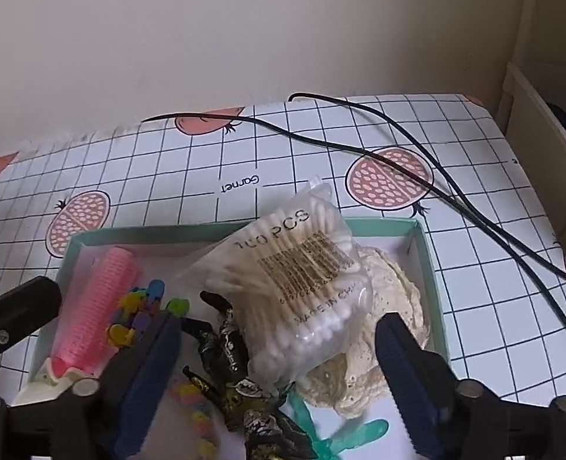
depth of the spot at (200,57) 346 mm
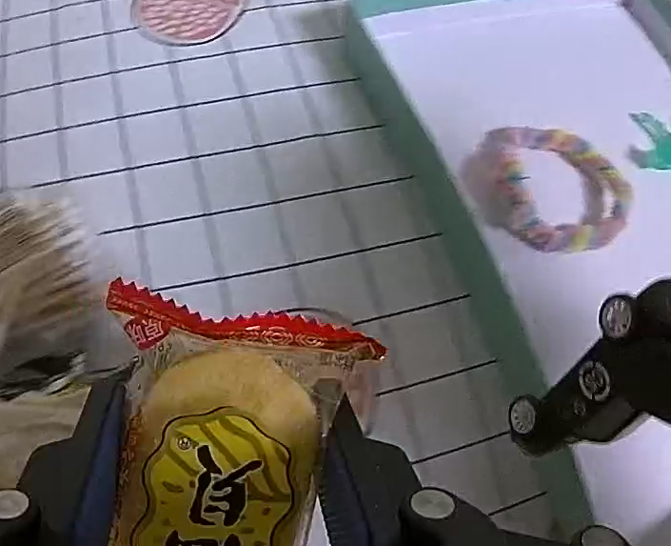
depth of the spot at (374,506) 86 mm
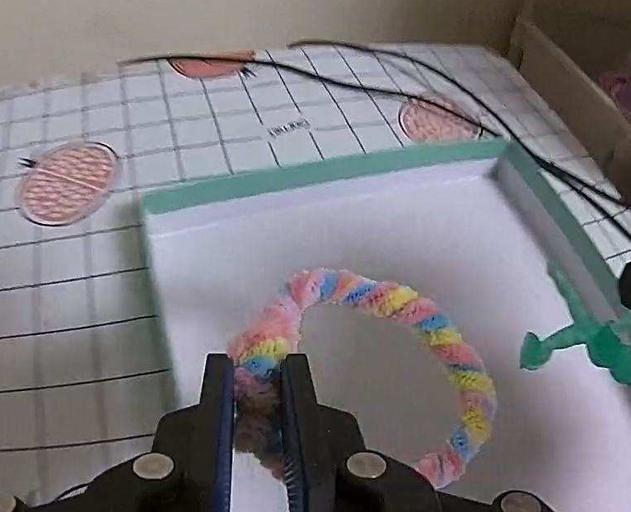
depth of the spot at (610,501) 236 mm
